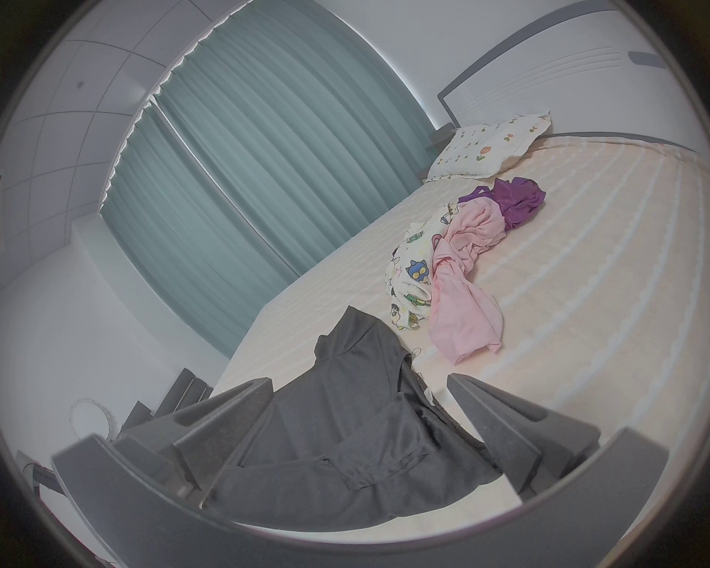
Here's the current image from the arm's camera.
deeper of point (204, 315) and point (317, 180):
Point (204, 315).
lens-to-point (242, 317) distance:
1.94 m.
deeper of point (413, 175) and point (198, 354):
Point (198, 354).
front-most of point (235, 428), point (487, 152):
Point (235, 428).
